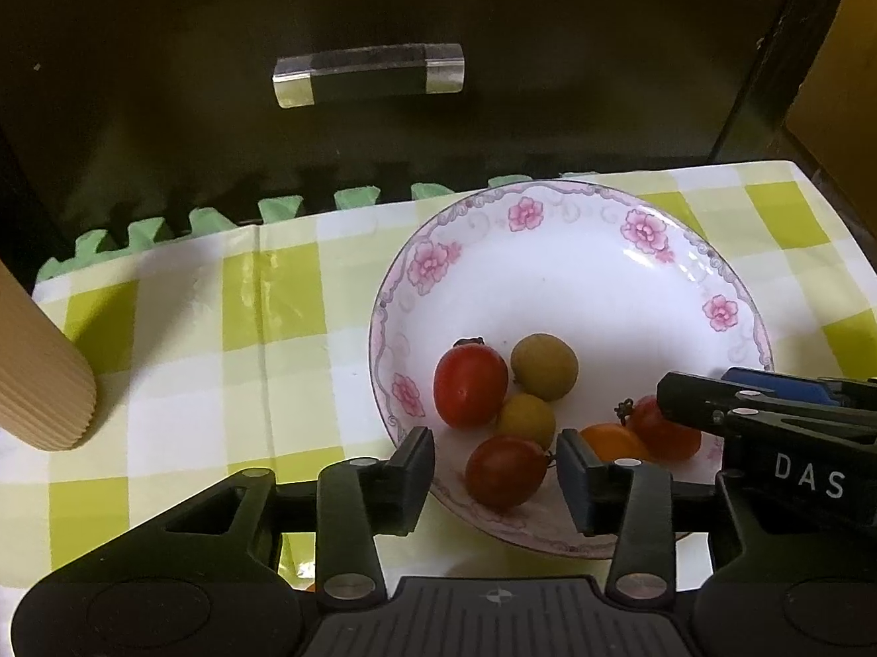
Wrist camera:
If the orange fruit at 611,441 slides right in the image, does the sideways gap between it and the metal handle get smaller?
no
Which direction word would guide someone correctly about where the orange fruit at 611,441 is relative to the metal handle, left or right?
right
